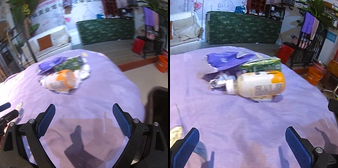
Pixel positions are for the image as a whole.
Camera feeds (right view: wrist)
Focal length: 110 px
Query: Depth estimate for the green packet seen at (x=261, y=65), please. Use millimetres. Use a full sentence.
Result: The depth at the green packet seen at (x=261, y=65) is 299 mm.
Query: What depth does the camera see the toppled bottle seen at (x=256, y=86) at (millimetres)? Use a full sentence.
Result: The range from the camera to the toppled bottle seen at (x=256, y=86) is 241 mm.
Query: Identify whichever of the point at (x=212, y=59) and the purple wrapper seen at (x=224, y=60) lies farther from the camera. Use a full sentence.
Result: For the point at (x=212, y=59) versus the purple wrapper seen at (x=224, y=60), the deeper object is the purple wrapper seen at (x=224, y=60).
